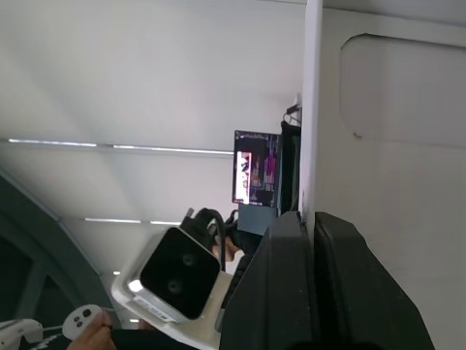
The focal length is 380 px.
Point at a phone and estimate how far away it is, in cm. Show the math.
Position in the image: (180, 272)
Endpoints: (163, 302), (202, 245)
Apparent span = sqrt((202 - 163)**2 + (302 - 245)**2) = 69 px
True span ~ 3.9 cm
Depth = focal length * true span / apparent span = 380 * 3.9 / 69 = 21.5 cm
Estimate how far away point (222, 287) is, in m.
0.22
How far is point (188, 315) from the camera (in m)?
0.21
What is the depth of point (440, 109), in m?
0.14
